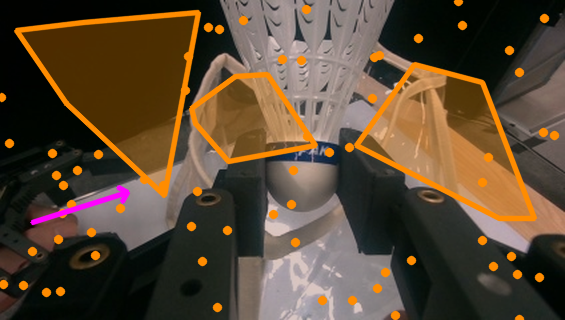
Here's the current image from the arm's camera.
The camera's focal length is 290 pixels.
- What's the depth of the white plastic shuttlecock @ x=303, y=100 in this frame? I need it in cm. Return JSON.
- {"result_cm": 9.8}
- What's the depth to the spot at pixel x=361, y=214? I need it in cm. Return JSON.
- {"result_cm": 8.5}
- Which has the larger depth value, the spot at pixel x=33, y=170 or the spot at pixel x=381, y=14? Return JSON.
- {"result": "spot at pixel x=33, y=170"}
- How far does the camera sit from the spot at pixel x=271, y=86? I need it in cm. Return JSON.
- {"result_cm": 9.8}
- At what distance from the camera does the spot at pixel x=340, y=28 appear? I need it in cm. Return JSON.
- {"result_cm": 9.0}
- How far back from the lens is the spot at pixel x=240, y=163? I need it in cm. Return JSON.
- {"result_cm": 8.6}
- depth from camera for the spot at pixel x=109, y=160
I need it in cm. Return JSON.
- {"result_cm": 26.1}
